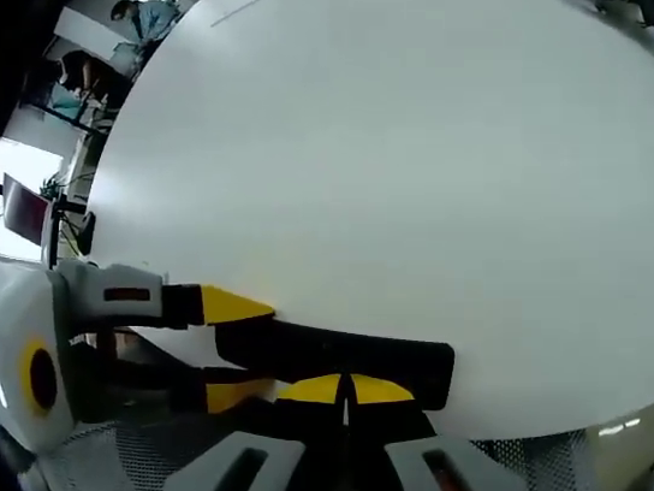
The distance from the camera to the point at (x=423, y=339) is 120 mm.
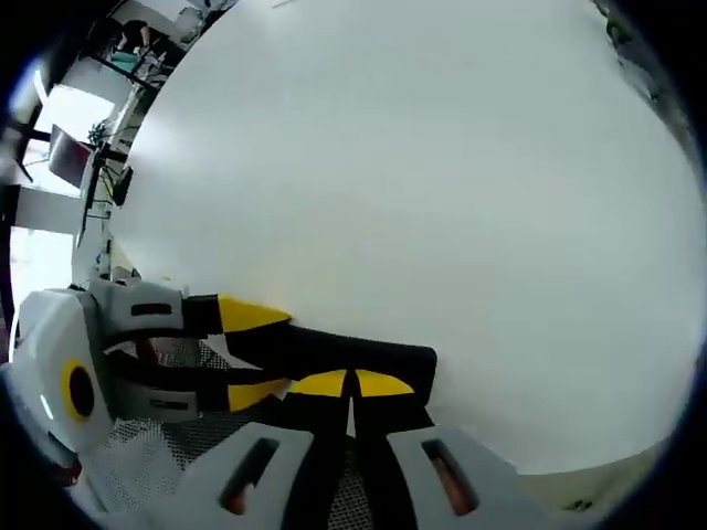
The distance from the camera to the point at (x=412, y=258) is 133 mm.
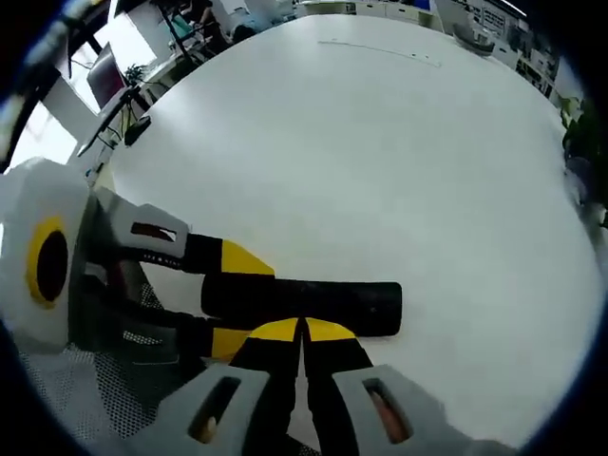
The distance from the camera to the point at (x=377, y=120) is 193 mm.
